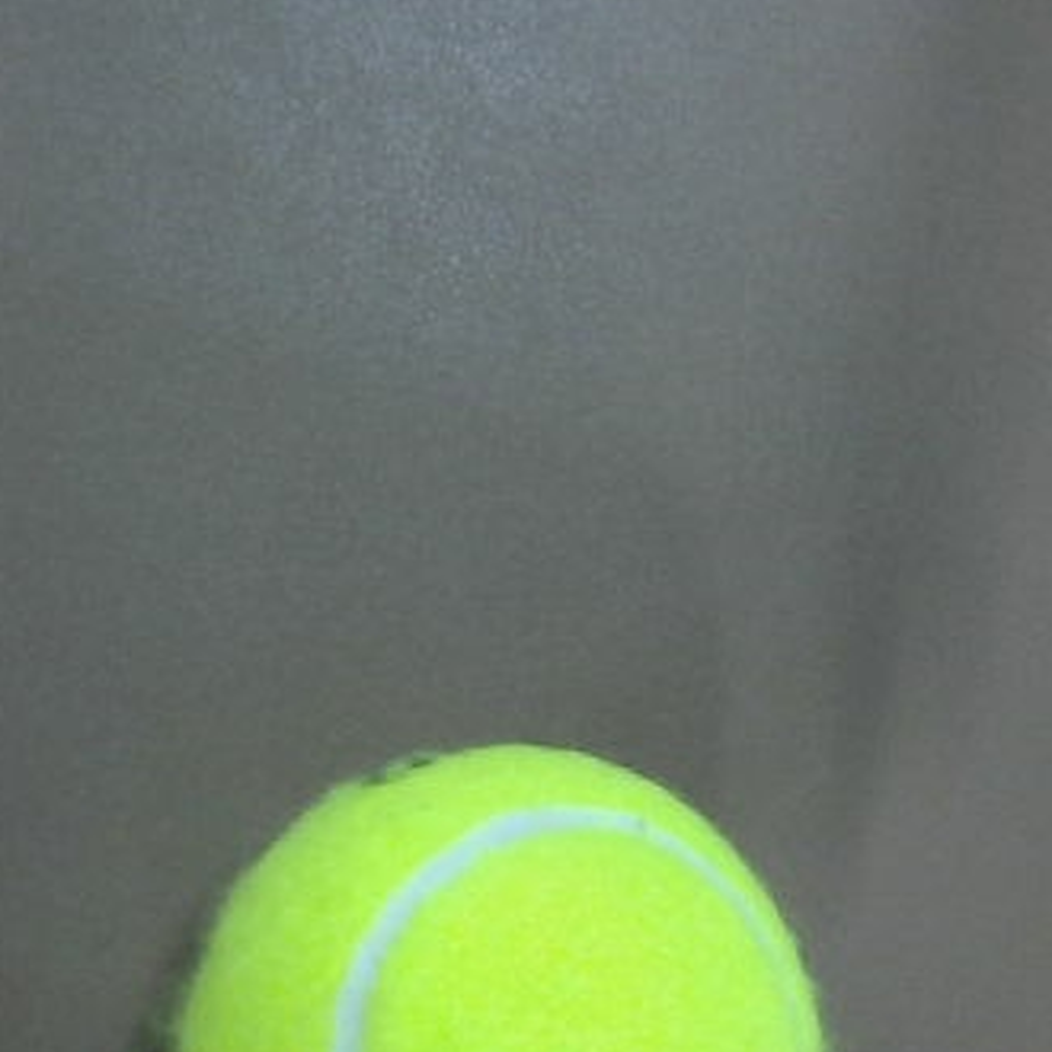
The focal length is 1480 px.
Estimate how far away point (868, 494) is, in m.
0.216
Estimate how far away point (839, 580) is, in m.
0.213
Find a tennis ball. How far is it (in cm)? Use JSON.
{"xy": [500, 1008], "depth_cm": 14.0}
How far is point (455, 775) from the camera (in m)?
0.160
